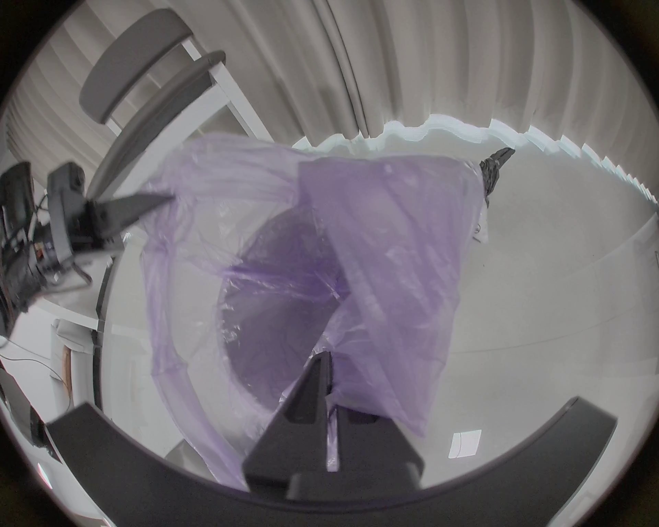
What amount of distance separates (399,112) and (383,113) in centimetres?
5.6

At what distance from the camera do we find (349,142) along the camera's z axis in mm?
589

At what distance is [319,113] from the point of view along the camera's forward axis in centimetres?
52.5

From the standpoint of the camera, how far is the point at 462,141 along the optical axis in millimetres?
433

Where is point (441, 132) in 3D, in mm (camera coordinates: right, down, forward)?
(403, -468, 473)

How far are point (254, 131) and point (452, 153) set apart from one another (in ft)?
1.849

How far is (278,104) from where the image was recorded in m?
0.501

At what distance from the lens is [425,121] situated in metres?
0.493

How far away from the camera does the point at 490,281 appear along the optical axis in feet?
0.961

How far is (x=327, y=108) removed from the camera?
50.9 cm

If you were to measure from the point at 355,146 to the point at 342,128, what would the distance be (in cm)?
8.0

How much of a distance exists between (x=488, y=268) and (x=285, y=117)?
808 mm

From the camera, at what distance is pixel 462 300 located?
30.4 centimetres

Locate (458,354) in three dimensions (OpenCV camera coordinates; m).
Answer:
(0.249, 0.174, 0.270)

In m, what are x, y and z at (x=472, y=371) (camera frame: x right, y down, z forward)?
(0.276, 0.205, 0.247)

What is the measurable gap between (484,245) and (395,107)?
0.540 meters

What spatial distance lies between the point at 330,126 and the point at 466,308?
735 millimetres

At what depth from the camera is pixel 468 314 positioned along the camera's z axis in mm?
290
